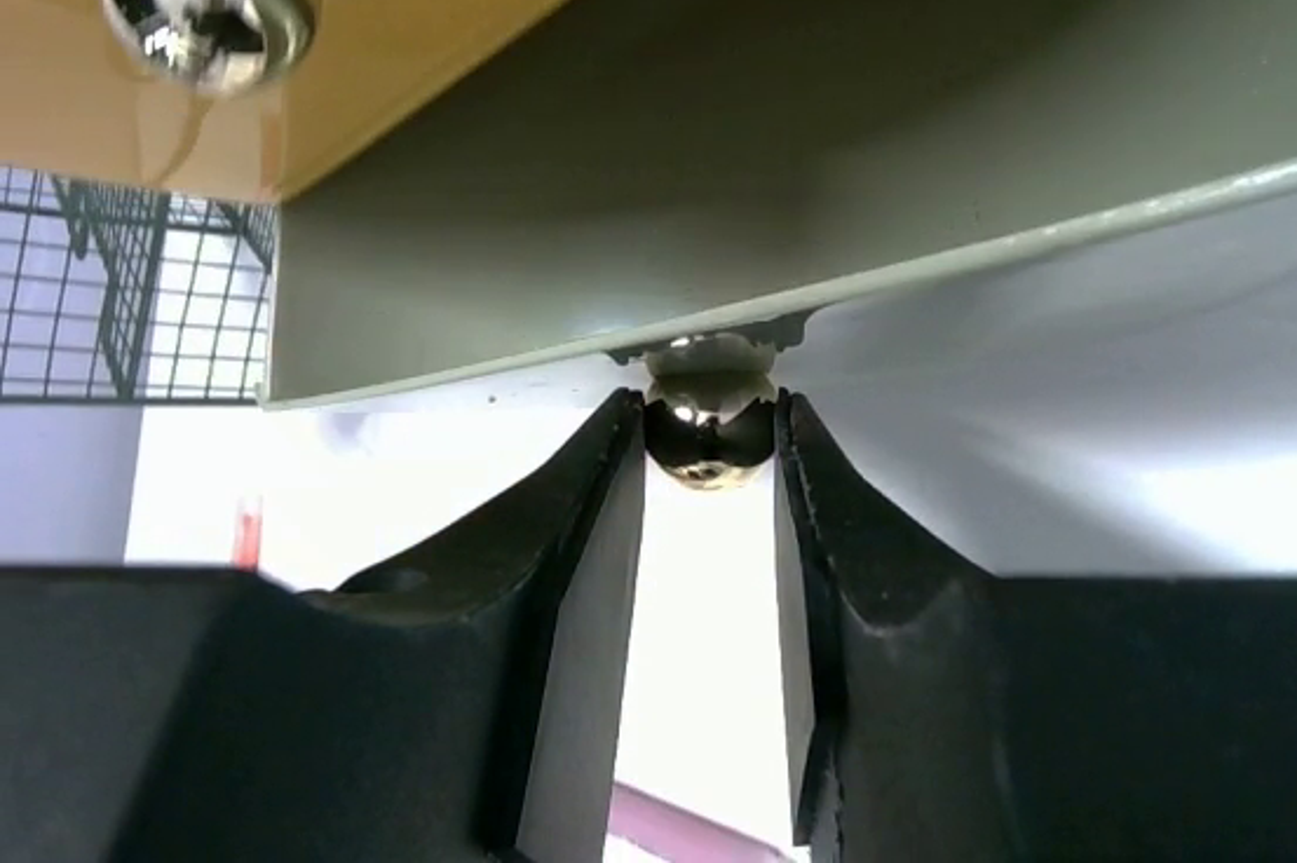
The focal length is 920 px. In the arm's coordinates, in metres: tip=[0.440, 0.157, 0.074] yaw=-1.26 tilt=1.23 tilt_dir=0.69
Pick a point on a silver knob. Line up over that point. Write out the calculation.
Silver knob: pixel (200, 1)
Where the gripper would land: (712, 416)
Gap right in the picture ≈ 0.008 m, ignoring height (the point only appears left of the landing spot because of the viewpoint)
Gap up in the picture ≈ 0.039 m
Picture right, in the arm's axes = (cos(yaw), sin(yaw)) = (cos(-1.26), sin(-1.26)) = (0.306, -0.952)
Picture up, in the arm's axes = (-sin(yaw), cos(yaw)) = (0.952, 0.306)
Move = gap right · picture right + gap up · picture up = 0.008 · (0.306, -0.952) + 0.039 · (0.952, 0.306) = (0.040, 0.004) m
Target = tip + move = (0.440, 0.157) + (0.040, 0.004) = (0.480, 0.161) m
Length of the move = √(0.040² + 0.004²) = 0.040 m
Lined up already (within 0.02 m)? 0.040 ≥ 0.02, so no
